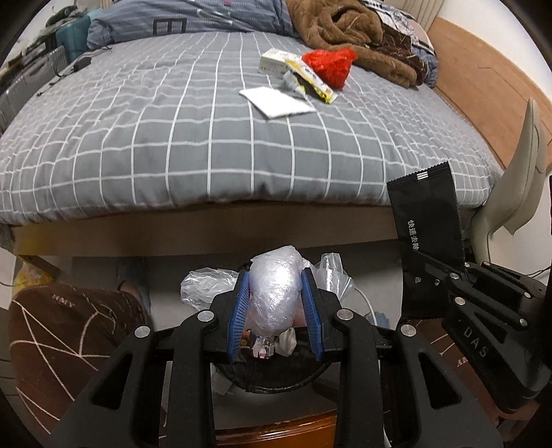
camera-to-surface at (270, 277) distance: 11.1 centimetres.
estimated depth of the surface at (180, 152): 21.2 centimetres.
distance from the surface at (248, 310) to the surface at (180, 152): 18.9 centimetres.
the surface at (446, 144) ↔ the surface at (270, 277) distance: 58.3 centimetres.
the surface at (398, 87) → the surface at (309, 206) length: 65.4 centimetres.
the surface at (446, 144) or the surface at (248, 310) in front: The surface at (248, 310).
